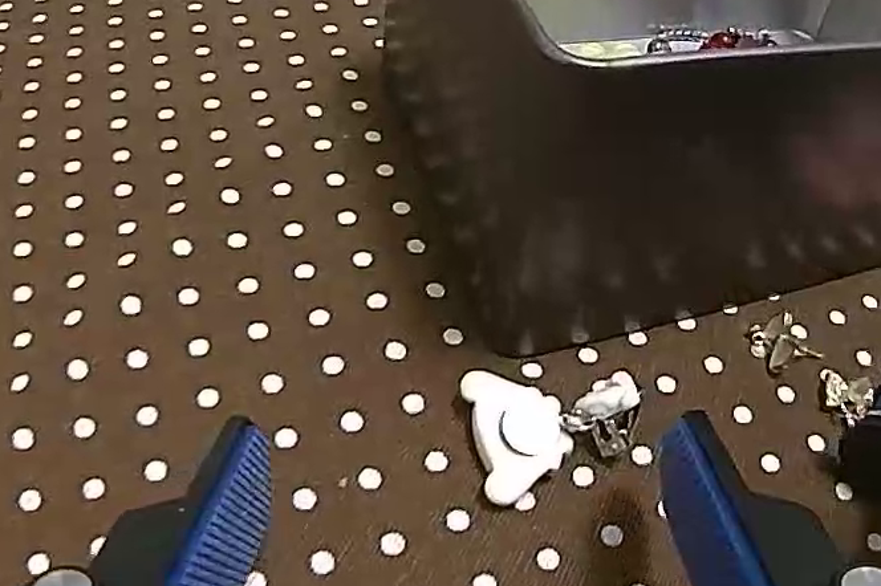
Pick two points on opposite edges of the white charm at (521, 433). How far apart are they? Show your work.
Actual size: about 1.5 cm
Endpoints: (475, 444), (563, 424)
Size in pixels = sqrt((563 - 475)^2 + (444 - 424)^2) = 90 px
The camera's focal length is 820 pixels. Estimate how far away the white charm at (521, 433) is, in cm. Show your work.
Distance = focal length * actual size / size in pixels = 820 * 1.5 / 90 = 13.7 cm
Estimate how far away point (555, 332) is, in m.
0.150
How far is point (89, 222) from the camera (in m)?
0.161
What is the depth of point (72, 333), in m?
0.142
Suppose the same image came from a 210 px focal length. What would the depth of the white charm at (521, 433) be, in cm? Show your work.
Distance = focal length * actual size / size in pixels = 210 * 1.5 / 90 = 3.5 cm
